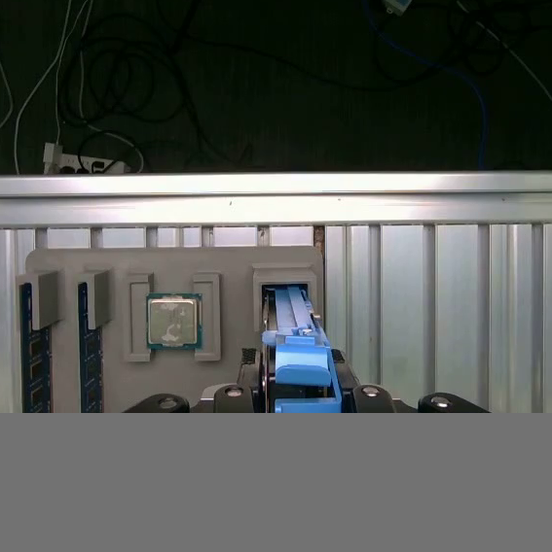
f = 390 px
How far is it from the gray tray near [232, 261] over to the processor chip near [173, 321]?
roughly 5.5 centimetres

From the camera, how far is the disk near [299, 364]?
Maybe 12.4 centimetres.

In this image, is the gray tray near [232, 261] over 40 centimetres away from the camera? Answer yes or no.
no

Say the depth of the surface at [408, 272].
Depth: 27.5 centimetres.

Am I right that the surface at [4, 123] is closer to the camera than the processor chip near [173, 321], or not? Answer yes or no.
no

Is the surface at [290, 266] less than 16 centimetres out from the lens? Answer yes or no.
no

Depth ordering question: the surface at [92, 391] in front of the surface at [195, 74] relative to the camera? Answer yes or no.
yes

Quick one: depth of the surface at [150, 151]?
It's roughly 110.1 centimetres from the lens.

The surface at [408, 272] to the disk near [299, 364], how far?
17.4 centimetres or so.

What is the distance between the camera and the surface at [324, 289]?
27.5 centimetres, roughly.

